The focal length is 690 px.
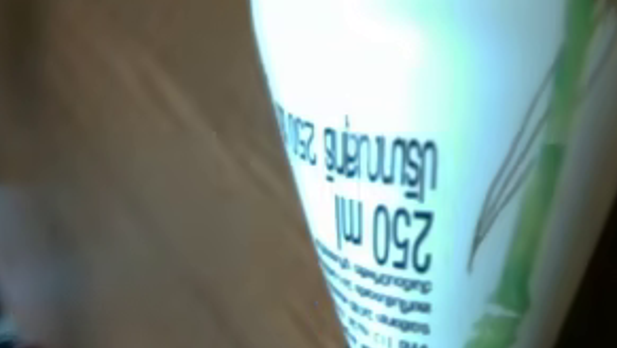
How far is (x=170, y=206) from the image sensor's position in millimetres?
288

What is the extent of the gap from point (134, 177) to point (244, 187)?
0.110 metres

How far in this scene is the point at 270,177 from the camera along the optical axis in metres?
0.209

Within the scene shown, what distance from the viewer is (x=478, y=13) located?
0.166 feet

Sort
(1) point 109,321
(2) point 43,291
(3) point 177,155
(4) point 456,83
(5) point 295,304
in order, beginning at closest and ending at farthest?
(4) point 456,83 < (5) point 295,304 < (3) point 177,155 < (1) point 109,321 < (2) point 43,291

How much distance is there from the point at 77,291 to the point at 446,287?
1.432 ft

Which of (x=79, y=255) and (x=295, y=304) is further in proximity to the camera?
(x=79, y=255)

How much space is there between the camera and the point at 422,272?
58mm

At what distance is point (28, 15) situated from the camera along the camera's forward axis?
44.6 centimetres

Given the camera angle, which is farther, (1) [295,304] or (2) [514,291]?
(1) [295,304]

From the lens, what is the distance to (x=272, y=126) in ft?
0.666

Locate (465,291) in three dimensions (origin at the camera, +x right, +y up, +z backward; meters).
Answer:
(0.013, -0.010, -0.058)

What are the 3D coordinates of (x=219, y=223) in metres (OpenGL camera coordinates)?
(-0.029, -0.016, -0.249)

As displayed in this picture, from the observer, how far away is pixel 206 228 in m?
0.259

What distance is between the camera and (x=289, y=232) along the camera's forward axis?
20.6 centimetres

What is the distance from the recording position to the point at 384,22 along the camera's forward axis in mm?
53

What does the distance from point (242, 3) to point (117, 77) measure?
129 millimetres

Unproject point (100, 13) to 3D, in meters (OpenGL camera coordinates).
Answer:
(-0.090, 0.071, -0.321)

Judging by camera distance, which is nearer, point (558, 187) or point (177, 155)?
point (558, 187)

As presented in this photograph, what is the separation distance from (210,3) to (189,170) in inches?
2.64

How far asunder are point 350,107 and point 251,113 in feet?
0.516

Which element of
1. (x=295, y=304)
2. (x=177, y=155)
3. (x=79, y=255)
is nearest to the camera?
(x=295, y=304)

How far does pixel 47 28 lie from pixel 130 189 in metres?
0.134
